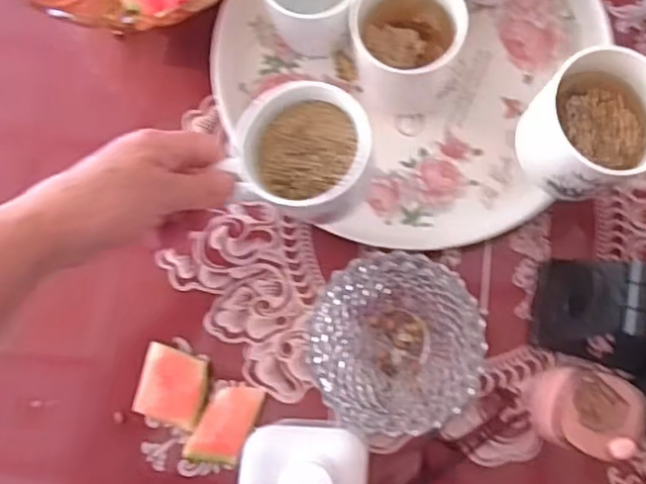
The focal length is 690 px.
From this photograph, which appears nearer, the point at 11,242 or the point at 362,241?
the point at 11,242

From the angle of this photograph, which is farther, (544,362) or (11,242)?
(544,362)

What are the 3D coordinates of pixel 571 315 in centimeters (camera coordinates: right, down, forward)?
(16.6, 4.8, 44.6)

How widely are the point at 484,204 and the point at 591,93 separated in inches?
4.71

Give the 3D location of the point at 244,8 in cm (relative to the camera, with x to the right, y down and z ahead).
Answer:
(-6.2, -19.2, 55.5)

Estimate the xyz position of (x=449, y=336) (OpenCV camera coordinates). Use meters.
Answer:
(0.094, 0.067, 0.498)

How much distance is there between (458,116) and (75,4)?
0.30 m

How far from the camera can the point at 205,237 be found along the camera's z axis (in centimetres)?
54.2

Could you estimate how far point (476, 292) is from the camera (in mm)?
514

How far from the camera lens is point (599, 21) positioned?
0.51m

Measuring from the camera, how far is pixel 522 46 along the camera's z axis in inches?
21.33

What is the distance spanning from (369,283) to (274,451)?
0.14m

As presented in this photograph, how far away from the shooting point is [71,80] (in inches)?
24.27

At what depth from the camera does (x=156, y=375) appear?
505mm

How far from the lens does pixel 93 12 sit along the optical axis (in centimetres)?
53.4

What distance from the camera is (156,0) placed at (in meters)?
0.48

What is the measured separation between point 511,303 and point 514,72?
188mm

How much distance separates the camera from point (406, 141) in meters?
0.54

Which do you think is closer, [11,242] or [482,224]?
[11,242]

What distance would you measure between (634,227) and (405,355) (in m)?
0.20

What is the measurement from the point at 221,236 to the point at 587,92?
0.29m
